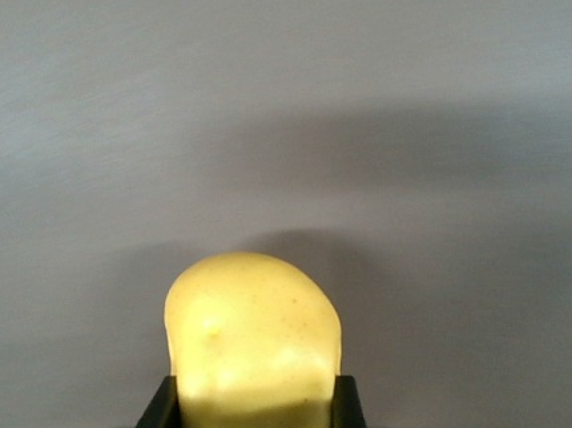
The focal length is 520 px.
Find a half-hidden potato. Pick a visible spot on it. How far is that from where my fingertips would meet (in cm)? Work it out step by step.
Where the fingertips would meet: at (259, 426), depth ≈ 16.4 cm
Half-hidden potato: at (252, 366), depth ≈ 14.2 cm
Ahead = object depth − fingertip depth = 14.2 − 16.4 = -2.2 cm
Right of the fingertips ≈ -0.1 cm
Down from the fingertips ≈ -2.5 cm
Total distance = √(ahead² + right² + down²) = √((-2.2)² + (-0.1)² + (-2.5)²) = 3.3 cm
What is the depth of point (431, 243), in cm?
20.7
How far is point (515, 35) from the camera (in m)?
0.193
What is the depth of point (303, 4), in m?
0.190
